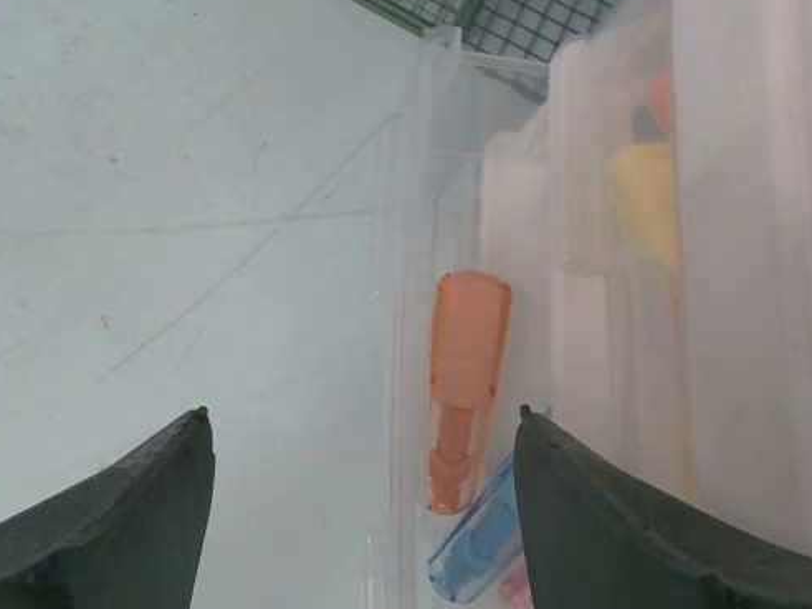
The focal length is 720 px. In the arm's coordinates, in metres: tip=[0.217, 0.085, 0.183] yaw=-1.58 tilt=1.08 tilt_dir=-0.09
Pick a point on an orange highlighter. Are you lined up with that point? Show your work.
Orange highlighter: at (470, 302)
Spot straight below the gripper: (299, 453)
Gap right in the image: about 0.054 m
Gap up in the image: about 0.051 m
Image right, in the arm's axes = (cos(yaw), sin(yaw)) = (cos(-1.58), sin(-1.58)) = (-0.009, -1.000)
Image up, in the arm's axes = (-sin(yaw), cos(yaw)) = (1.000, -0.009)
Move = gap right * image right + gap up * image up = 0.054 * (-0.009, -1.000) + 0.051 * (1.000, -0.009) = (0.051, -0.054) m
Target = tip + move = (0.217, 0.085) + (0.051, -0.054) = (0.268, 0.031) m
Distance to move = sqrt(0.051^2 + (-0.054)^2) = 0.074 m
Lined up (within 0.02 m)? 0.074 >= 0.02, so no
